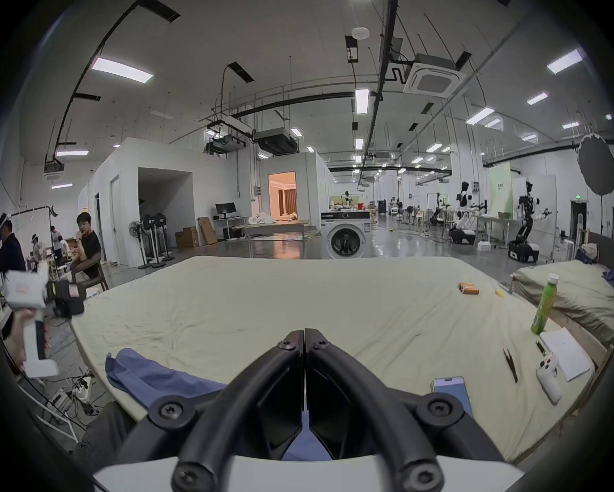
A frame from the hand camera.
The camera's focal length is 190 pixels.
Query: Tell me which of the pale sheet-covered table at pixel (299, 305) and the surface at (350, 289) is more distant from the lens. It may not be in the frame, in which case answer "null".
Result: surface at (350, 289)
Query: Could you tell me how far apart the surface at (280, 139) and the surface at (350, 156) really are? Report lengths in cm. Number only.
Result: 435
